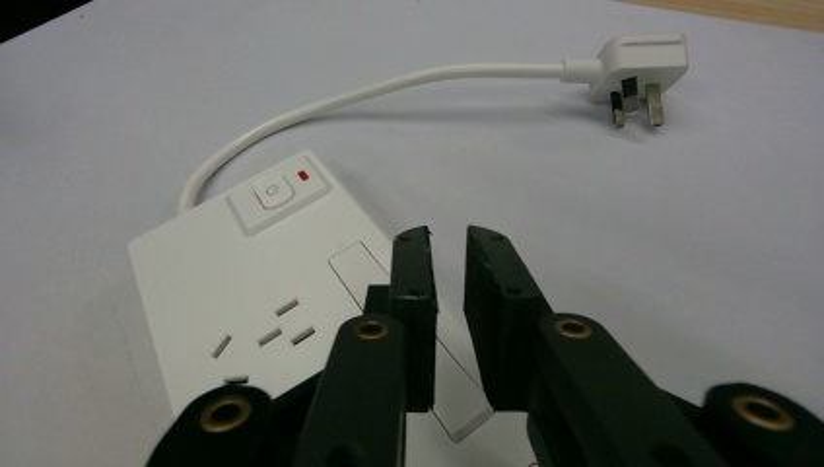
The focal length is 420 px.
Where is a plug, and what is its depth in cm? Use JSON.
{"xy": [636, 69], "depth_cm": 18.6}
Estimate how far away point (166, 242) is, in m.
0.16
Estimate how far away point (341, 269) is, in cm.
14.5
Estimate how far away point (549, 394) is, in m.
0.07
